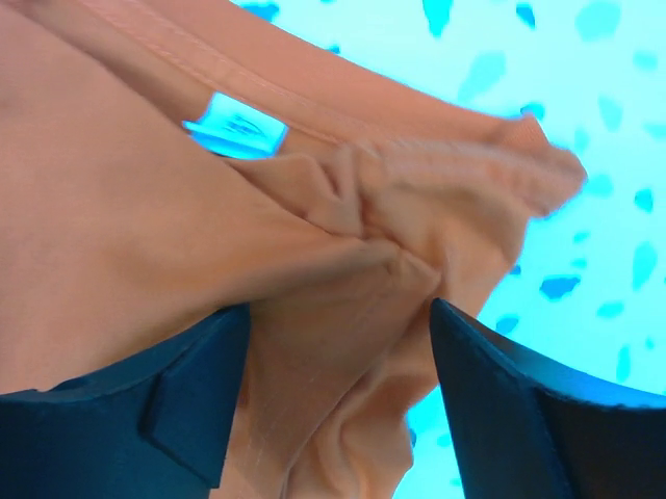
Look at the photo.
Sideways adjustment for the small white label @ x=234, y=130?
Left by 35 mm.

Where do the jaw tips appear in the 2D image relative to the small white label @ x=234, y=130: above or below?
Below.

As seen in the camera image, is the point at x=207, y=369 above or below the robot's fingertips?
Below.

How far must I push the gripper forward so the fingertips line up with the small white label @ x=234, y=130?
~40 mm.

